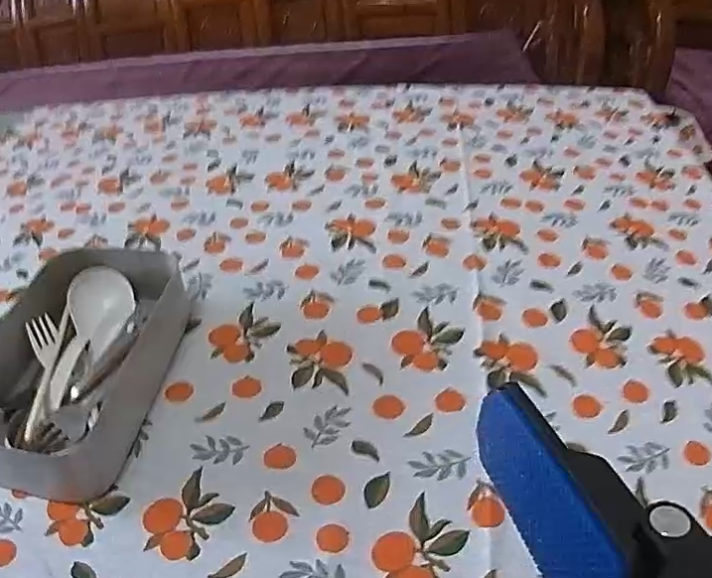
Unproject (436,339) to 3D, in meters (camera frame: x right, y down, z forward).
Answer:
(0.061, 0.038, 0.461)

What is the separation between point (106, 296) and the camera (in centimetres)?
47.6

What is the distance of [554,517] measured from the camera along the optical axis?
0.308ft

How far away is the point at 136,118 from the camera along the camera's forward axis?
2.752 feet

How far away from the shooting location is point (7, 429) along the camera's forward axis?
385 mm

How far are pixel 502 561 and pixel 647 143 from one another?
56.9 cm

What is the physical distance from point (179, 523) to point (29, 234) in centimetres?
41.3

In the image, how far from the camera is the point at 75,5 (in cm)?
143.5

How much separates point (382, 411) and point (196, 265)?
0.236 metres

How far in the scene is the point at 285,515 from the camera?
0.347 metres

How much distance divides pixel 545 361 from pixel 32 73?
1590mm

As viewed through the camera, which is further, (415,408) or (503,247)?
(503,247)

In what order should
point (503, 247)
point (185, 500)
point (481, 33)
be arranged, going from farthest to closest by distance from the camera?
point (481, 33) > point (503, 247) > point (185, 500)

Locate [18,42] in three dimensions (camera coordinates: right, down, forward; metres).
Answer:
(-0.978, -0.724, 1.497)

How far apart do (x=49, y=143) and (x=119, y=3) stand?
34.01 inches

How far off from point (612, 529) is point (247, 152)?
68.9cm

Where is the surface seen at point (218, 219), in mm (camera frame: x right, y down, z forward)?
(-137, -69, 603)

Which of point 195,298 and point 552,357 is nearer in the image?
point 552,357

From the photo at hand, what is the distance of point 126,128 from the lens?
0.810 m

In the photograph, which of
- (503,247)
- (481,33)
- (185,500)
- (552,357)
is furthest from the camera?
(481,33)

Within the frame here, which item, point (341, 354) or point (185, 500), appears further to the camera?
point (341, 354)

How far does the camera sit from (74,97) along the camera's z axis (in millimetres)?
1267

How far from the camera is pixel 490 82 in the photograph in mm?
1141
